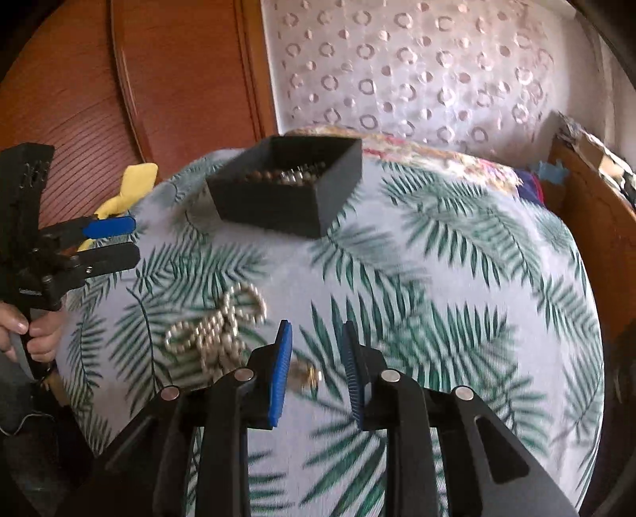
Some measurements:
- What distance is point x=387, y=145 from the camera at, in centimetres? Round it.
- 114 centimetres.
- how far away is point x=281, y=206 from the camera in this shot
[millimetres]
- 205 millimetres.
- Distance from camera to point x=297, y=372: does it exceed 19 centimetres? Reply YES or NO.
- NO.
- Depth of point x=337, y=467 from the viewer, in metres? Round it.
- 0.10 metres.
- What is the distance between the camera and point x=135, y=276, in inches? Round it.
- 8 inches.
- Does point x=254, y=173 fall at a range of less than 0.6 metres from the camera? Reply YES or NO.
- YES.
